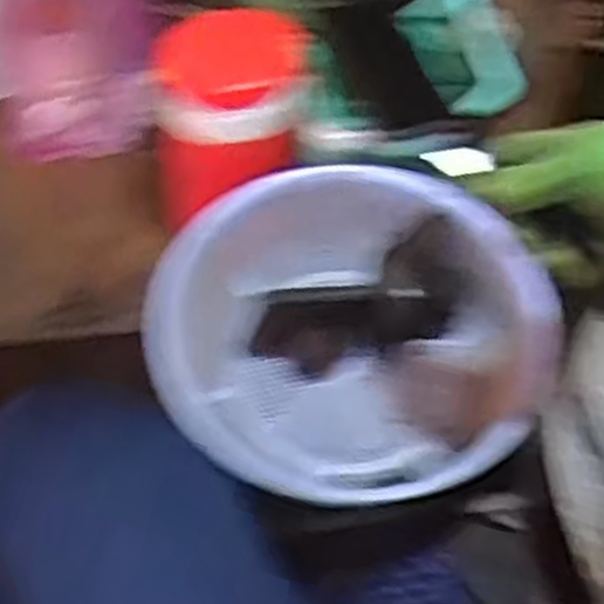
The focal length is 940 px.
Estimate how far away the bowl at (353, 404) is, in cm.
68.7
